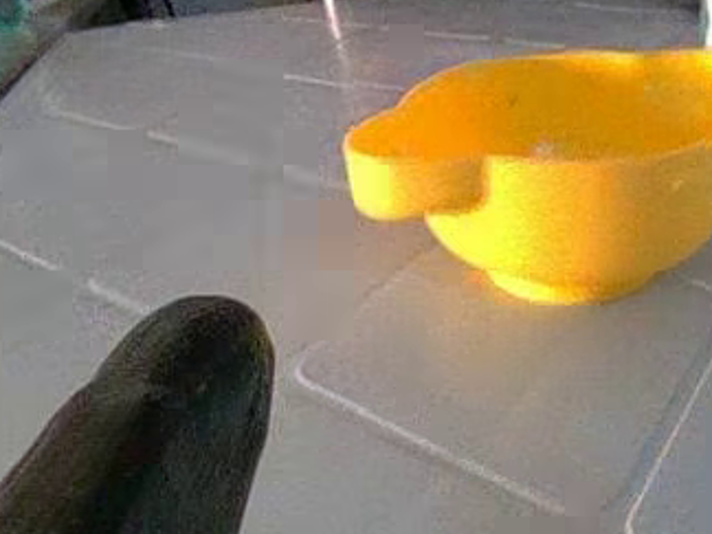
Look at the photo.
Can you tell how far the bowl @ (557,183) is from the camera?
About 9.1 inches from the camera.
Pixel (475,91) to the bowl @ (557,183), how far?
3.7 inches
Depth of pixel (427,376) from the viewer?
That's 10.0 inches.
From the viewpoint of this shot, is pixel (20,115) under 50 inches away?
yes
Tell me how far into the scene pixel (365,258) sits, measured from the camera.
Looks like 12.8 inches.
